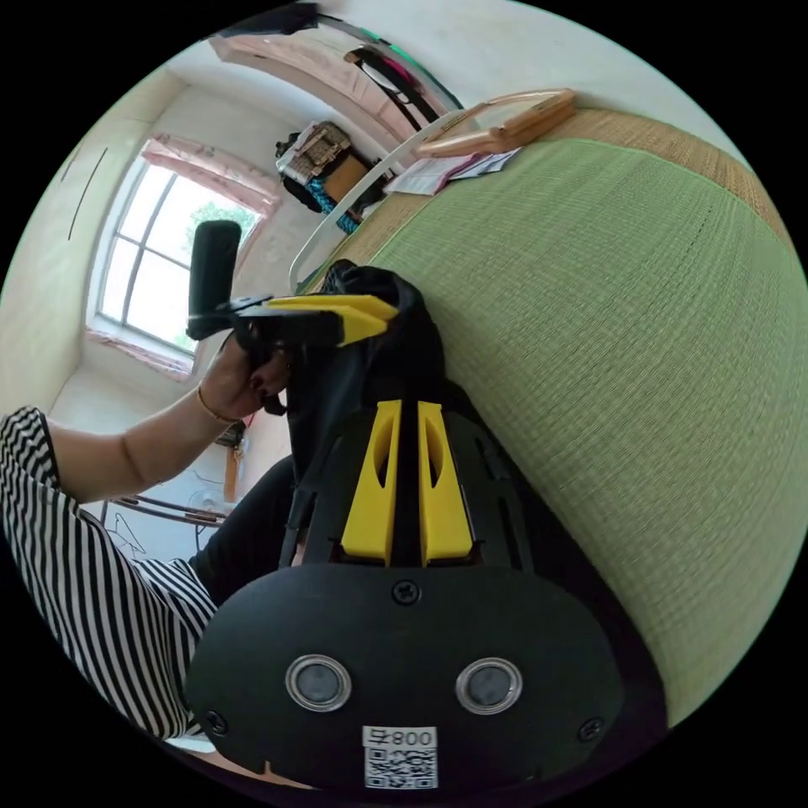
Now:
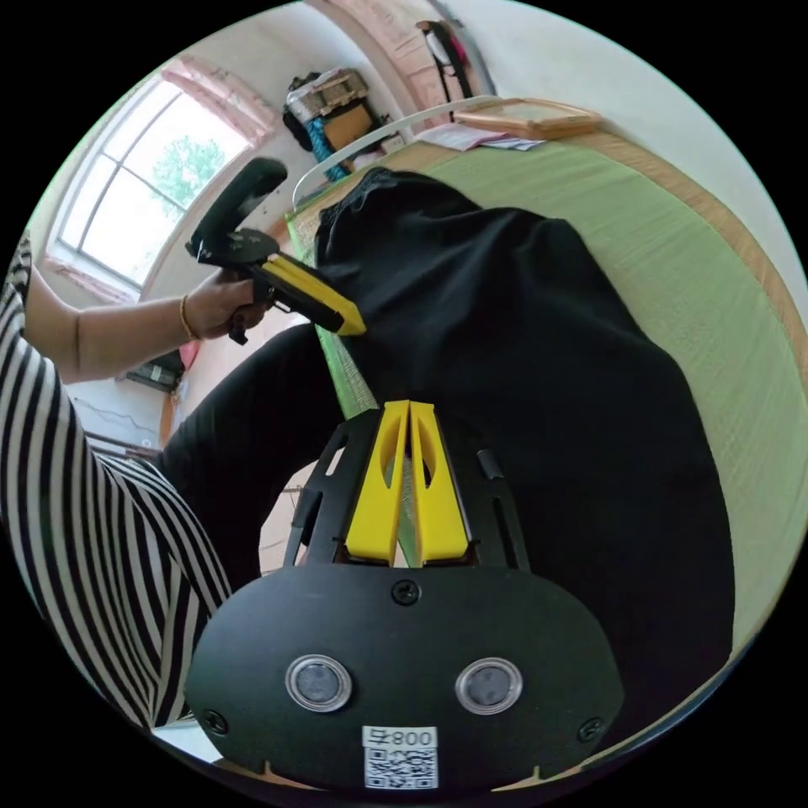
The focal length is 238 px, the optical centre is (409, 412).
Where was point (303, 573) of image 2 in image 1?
on the gripper
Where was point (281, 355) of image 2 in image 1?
[273, 493]
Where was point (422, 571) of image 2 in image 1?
on the gripper
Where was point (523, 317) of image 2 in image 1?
hidden
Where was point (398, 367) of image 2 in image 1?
hidden
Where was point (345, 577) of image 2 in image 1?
on the gripper
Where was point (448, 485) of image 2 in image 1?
moved
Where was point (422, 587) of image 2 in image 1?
on the gripper
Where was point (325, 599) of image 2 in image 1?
on the gripper
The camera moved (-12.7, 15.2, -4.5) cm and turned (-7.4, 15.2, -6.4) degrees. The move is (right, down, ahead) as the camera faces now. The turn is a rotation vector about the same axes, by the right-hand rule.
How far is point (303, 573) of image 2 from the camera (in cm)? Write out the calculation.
Match in image 1: it moves with the camera, so can't triangulate
Estimated depth ≈ 4.6 cm
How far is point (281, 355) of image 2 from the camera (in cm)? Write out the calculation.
Match in image 1: (273, 493)
Lens distortion: too large to triangulate
Estimated depth ≈ 33.6 cm
